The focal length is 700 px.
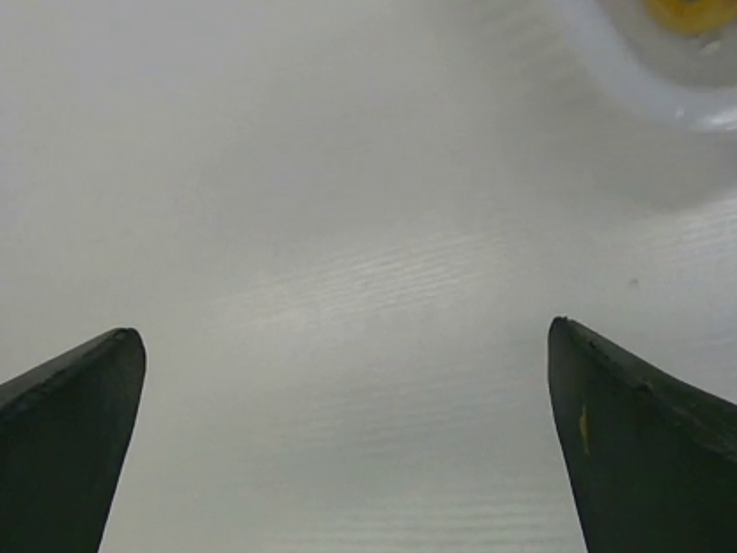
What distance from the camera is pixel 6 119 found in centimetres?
41.3

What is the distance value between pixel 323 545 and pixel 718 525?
0.277 meters

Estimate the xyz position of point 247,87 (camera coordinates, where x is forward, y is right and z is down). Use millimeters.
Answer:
(352, -61, -96)

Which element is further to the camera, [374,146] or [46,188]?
[46,188]

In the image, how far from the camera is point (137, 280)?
1.226ft

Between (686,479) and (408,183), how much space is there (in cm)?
24.3

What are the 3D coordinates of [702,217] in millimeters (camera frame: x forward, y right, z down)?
(275, 132, -24)

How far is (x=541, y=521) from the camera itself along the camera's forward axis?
295mm

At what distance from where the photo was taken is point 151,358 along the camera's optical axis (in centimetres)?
36.9

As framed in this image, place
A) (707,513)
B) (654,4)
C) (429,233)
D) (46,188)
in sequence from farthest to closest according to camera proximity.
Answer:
(46,188), (429,233), (654,4), (707,513)

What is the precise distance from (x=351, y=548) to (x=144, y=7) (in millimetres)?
300

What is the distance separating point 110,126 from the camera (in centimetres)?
38.3

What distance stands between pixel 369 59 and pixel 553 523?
8.73 inches

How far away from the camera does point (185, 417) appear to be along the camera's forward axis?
1.183 feet

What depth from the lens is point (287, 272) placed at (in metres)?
0.341

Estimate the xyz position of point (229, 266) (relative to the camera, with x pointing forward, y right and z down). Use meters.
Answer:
(0.353, -0.070, -0.005)

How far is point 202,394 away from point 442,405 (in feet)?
0.409

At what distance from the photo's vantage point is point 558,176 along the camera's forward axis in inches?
11.63

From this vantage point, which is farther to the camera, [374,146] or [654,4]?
[374,146]

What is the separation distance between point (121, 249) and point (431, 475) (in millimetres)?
203

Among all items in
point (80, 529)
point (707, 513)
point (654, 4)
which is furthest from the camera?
point (654, 4)

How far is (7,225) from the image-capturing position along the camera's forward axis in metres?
0.410
